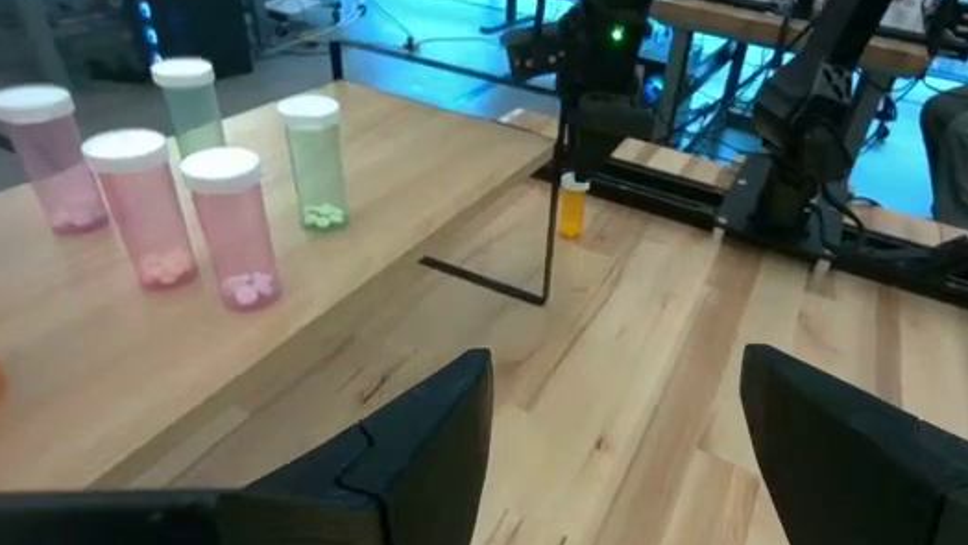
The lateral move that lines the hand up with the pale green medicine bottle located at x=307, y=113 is 12.6 cm to the left.
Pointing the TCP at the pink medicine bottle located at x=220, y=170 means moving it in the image up.
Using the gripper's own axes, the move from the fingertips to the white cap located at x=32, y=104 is 22.9 cm to the left, 3.6 cm up and 15.6 cm forward.
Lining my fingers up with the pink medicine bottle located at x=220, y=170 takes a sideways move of 13.4 cm to the left.
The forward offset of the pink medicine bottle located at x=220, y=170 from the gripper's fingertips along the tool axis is 11.8 cm.
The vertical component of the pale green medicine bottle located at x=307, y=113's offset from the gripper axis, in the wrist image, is 3.0 cm up.
